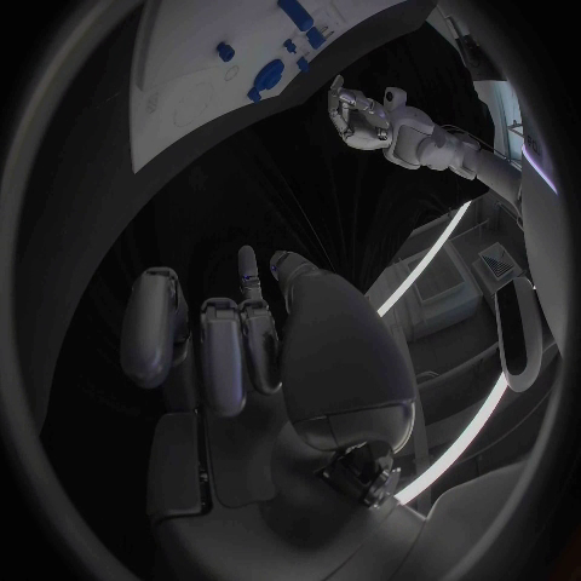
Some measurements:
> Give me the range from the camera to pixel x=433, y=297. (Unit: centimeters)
Approximately 144.3 centimeters.
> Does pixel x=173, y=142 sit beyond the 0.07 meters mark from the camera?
Yes.
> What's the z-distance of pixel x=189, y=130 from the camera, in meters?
Somewhere near 0.171 meters.
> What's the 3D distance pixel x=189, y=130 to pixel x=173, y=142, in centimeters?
That's roughly 3.0 centimeters.
